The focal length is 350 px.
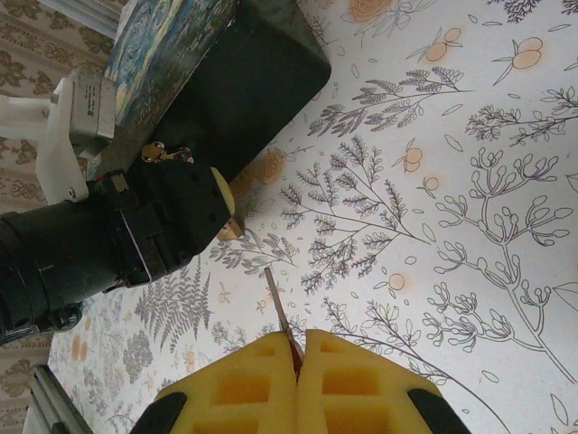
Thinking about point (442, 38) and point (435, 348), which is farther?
point (442, 38)

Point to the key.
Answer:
(278, 303)

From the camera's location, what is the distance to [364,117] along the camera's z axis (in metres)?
0.224

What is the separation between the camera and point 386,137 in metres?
0.210

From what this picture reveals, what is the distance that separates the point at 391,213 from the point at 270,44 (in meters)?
0.122

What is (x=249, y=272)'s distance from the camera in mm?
276

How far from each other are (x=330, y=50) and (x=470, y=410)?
237 mm

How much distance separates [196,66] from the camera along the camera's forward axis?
20.3cm

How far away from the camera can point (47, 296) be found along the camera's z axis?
168 millimetres

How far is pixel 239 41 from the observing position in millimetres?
199

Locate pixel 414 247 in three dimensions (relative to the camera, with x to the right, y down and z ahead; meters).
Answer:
(0.065, 0.016, 0.185)

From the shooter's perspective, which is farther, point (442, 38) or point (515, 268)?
point (442, 38)

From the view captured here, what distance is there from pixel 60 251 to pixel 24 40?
731mm

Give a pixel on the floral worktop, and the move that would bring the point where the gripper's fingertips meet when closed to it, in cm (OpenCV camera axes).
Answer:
(433, 181), offset (7.3, -5.4, 9.1)

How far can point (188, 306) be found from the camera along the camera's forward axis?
33.1 centimetres

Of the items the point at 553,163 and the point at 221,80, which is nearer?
the point at 553,163

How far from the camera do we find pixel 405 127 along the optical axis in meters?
0.202

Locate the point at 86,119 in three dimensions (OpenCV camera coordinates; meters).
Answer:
(-0.121, -0.057, 0.205)

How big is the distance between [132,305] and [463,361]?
0.377 m
